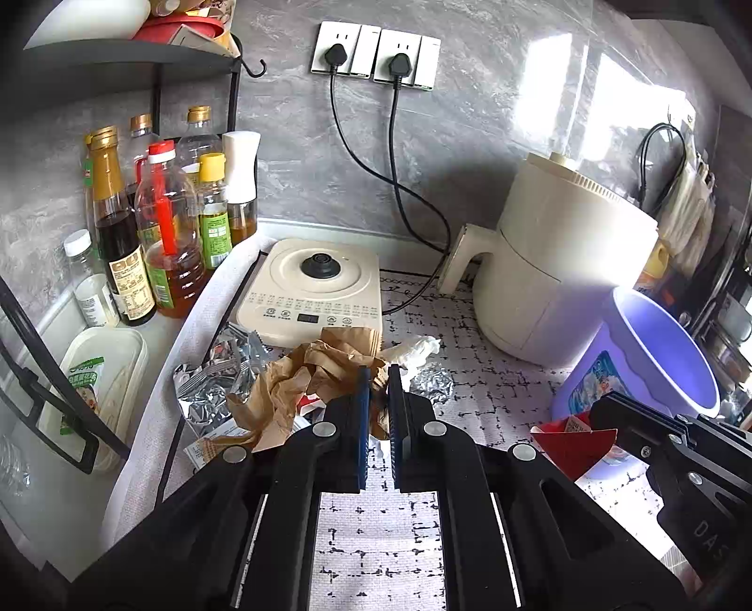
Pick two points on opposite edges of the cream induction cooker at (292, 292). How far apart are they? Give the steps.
True span ≈ 17.8 cm
Edge pixels: (244, 295), (379, 288)
Span in the image = sqrt((379 - 244)^2 + (295 - 288)^2) = 135 px
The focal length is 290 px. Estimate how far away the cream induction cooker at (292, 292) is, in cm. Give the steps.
Depth = focal length * true span / span in the image = 290 * 17.8 / 135 = 38.2 cm
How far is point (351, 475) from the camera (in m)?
0.067
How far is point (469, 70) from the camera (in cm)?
31.2
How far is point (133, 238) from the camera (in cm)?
24.3
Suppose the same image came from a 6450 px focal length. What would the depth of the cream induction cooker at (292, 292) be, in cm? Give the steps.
Depth = focal length * true span / span in the image = 6450 * 17.8 / 135 = 850.4 cm
